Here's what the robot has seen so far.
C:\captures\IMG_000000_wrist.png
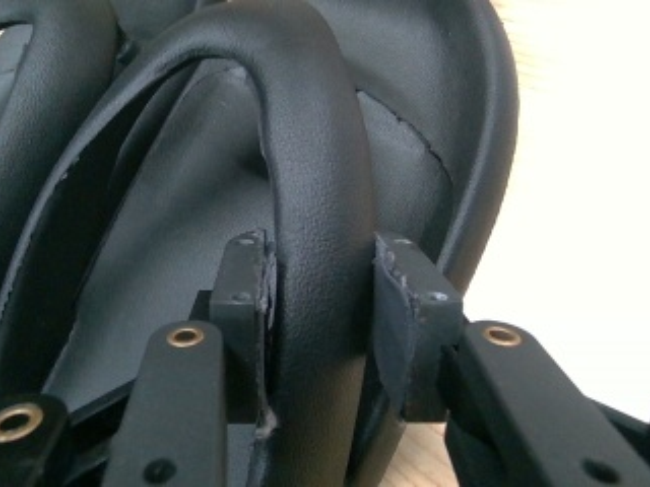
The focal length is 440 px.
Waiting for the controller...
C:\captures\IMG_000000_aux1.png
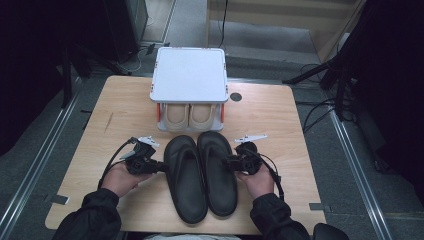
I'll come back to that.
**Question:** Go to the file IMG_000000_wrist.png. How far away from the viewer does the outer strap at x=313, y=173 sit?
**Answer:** 8.9 cm

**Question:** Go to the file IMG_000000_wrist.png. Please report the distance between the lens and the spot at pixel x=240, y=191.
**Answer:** 15.9 cm

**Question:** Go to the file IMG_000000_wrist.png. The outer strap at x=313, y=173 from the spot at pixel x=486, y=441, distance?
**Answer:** 5.5 cm

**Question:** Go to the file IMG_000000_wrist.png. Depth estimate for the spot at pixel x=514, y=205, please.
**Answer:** 14.0 cm

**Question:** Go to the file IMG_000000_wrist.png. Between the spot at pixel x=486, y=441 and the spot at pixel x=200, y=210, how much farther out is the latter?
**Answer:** 9.6 cm

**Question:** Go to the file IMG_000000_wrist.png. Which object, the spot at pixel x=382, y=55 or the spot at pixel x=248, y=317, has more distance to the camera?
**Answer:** the spot at pixel x=382, y=55

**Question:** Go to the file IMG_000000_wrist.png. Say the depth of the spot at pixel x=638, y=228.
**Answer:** 13.3 cm

